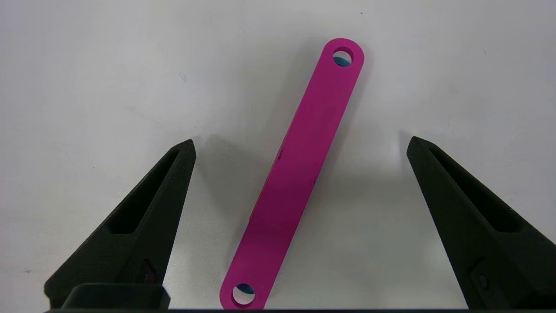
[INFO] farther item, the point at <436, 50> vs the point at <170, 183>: point at <436, 50>
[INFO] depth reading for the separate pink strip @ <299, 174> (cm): 12
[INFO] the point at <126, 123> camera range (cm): 14
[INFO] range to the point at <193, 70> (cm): 14
